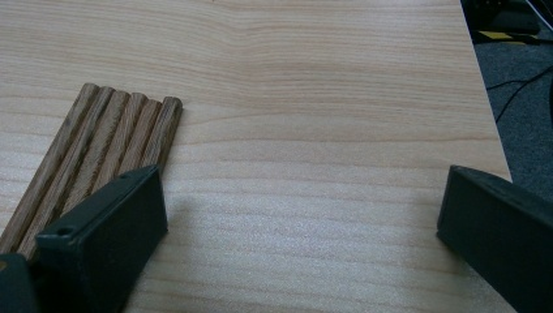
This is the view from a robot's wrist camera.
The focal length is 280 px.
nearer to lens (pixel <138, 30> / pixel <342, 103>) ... Pixel <342, 103>.
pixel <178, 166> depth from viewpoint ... 0.107 metres.
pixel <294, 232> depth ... 0.096 metres.
